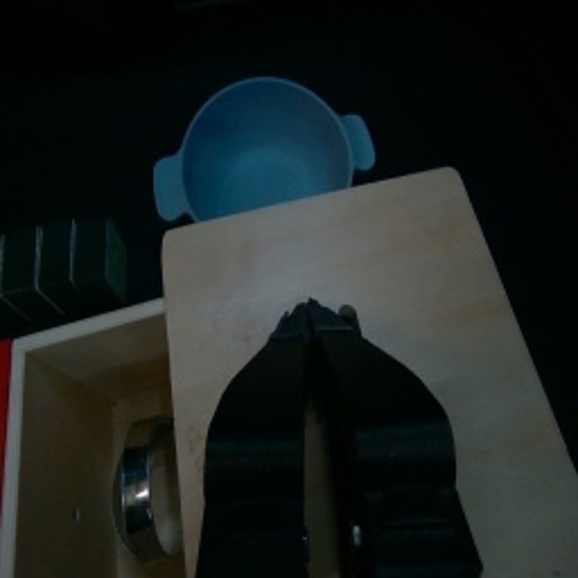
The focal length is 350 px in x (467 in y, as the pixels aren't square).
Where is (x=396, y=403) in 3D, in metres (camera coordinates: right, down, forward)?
(0.024, 0.019, 0.078)

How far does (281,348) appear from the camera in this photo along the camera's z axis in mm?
108

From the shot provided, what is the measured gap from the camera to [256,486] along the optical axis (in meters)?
0.070

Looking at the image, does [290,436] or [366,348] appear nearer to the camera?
[290,436]

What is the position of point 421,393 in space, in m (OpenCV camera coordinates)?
(0.030, 0.018, 0.080)

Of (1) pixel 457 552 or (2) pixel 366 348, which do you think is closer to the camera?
(1) pixel 457 552

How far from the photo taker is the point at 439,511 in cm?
6.8

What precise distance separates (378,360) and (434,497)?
0.105 feet

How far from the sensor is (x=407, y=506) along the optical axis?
69 mm

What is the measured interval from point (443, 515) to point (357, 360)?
0.037m

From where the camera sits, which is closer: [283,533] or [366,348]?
[283,533]

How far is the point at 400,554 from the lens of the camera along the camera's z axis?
0.063 m

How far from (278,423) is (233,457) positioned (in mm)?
11

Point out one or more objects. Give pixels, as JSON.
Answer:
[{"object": "open drawer", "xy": [80, 387]}, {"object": "wooden box", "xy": [396, 251]}]

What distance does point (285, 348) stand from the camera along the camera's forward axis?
108 mm

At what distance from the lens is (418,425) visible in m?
0.072

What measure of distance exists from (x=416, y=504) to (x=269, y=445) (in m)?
0.030

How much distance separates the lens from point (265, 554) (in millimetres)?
64
